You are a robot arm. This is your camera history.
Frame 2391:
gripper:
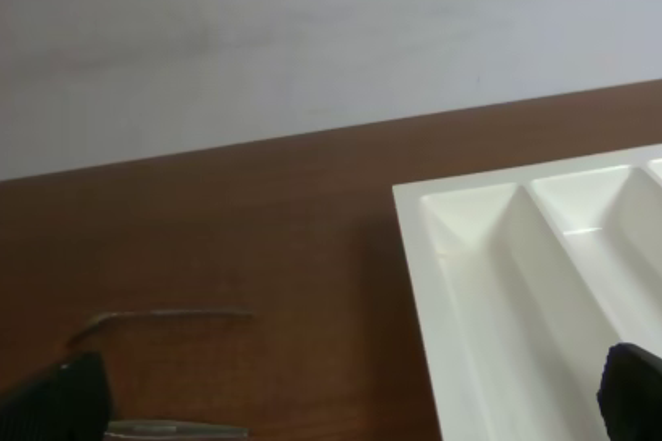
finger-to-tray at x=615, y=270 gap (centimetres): 32.6
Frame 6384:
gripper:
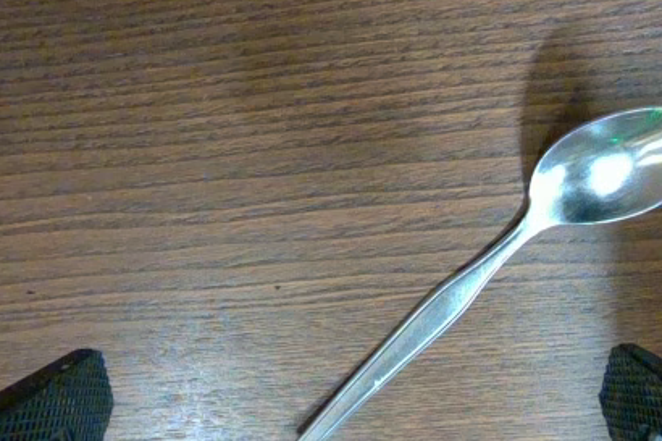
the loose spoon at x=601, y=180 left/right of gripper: right
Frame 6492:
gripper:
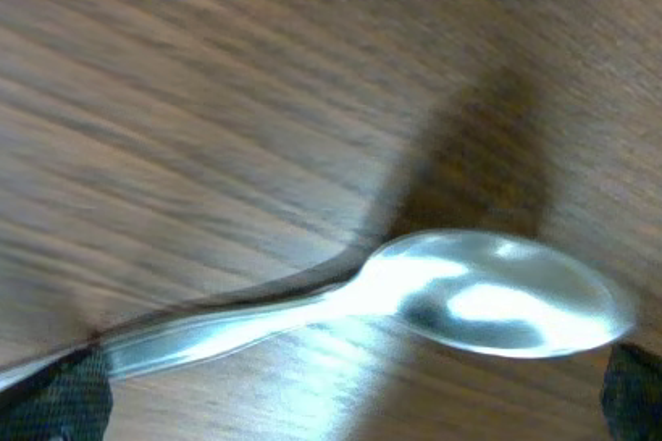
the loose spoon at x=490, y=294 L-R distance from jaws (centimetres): 2.5 right
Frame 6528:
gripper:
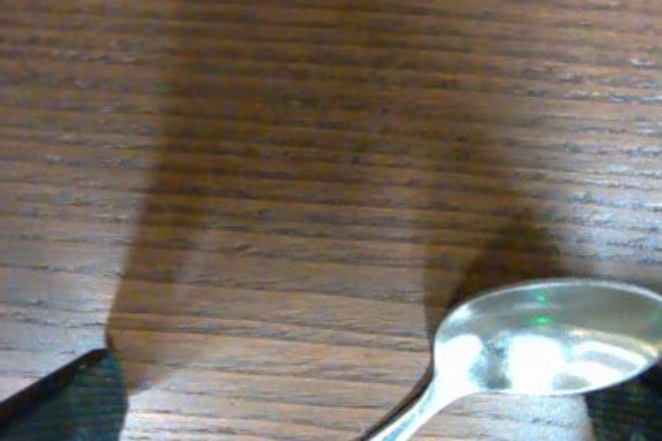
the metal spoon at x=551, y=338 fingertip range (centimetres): 3.5
